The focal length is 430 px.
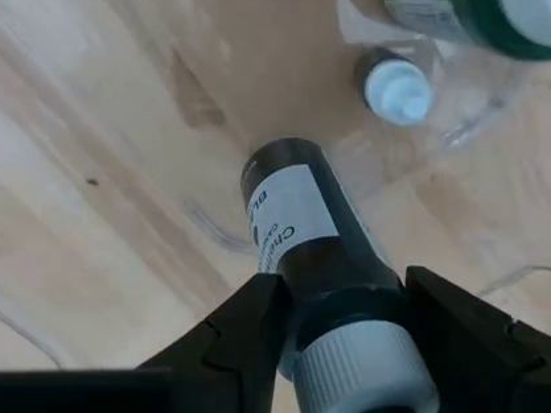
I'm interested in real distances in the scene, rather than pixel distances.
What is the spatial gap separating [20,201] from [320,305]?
0.515ft

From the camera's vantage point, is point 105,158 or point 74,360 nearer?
point 105,158

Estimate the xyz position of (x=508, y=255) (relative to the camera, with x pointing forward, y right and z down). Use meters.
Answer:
(0.195, 0.111, 0.023)

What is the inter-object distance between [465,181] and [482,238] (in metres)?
0.031

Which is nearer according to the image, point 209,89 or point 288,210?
point 288,210

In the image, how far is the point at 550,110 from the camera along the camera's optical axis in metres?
0.165

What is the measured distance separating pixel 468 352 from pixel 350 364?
0.066ft

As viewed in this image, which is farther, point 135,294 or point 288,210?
point 135,294

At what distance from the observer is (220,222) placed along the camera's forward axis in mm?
190

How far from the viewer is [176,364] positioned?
5.9 cm

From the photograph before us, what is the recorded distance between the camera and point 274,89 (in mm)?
164

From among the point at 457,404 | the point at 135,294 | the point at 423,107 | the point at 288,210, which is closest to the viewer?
the point at 457,404

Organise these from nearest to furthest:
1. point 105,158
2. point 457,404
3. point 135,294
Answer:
point 457,404
point 105,158
point 135,294

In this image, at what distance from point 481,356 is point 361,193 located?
0.122m

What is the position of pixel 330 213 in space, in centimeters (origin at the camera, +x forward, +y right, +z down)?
(11.2, 1.5, 0.2)

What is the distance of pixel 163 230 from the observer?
0.192 m

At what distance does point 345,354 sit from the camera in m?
0.076

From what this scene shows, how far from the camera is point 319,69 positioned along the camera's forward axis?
160mm

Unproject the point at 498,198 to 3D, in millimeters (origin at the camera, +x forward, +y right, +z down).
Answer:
(182, 99, -3)

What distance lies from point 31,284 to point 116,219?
0.058 meters

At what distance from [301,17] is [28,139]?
117mm

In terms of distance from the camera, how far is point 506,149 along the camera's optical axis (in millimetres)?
172

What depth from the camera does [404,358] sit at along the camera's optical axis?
0.075 meters
